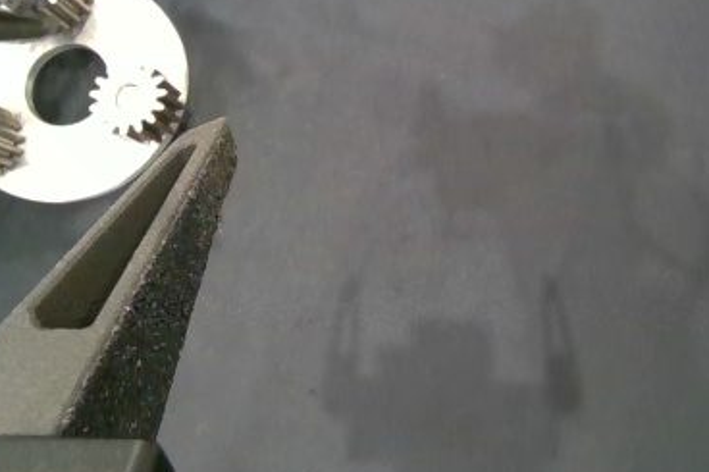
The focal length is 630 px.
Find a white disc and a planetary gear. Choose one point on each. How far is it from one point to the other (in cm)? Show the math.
White disc: pixel (83, 158), depth ≈ 35.2 cm
Planetary gear: pixel (137, 101), depth ≈ 32.8 cm
Difference in the image plane ≈ 5.1 cm
Depth difference = 35.2 - 32.8 = 2.4 cm
Straight-line distance = √(difference in the image plane² + depth difference²) = √(5.1² + 2.4²) = 5.6 cm
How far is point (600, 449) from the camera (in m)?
0.317
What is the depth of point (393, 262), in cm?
34.1
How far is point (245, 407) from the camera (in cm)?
32.6
